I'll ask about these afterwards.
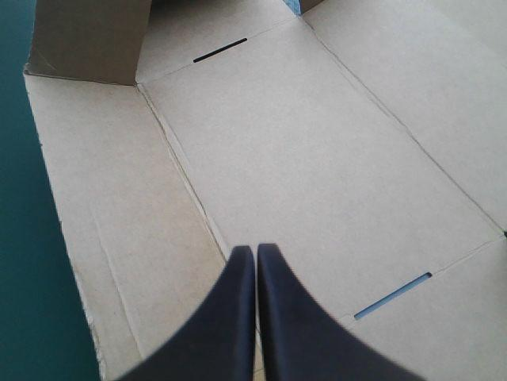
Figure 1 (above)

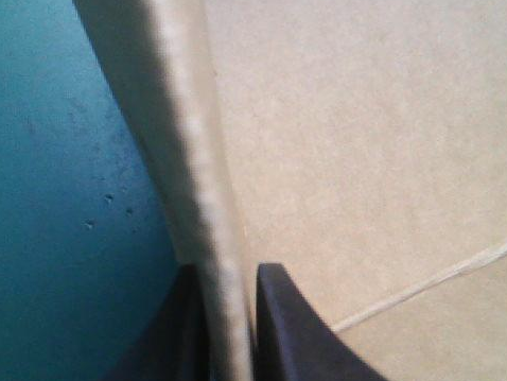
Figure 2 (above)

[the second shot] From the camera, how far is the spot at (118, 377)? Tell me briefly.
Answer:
Estimated at 7.6 cm.
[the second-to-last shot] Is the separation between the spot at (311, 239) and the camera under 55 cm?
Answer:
yes
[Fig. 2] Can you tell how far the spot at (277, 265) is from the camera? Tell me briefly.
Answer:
11.7 cm, roughly.
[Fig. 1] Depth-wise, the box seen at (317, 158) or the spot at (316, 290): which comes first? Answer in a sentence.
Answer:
The spot at (316, 290) is closer to the camera.
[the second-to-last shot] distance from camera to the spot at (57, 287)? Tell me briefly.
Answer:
About 28.0 cm from the camera.
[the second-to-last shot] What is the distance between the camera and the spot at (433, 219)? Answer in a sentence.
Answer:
It's about 29.6 cm away.
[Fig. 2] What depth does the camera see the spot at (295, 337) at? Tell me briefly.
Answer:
About 8.6 cm.
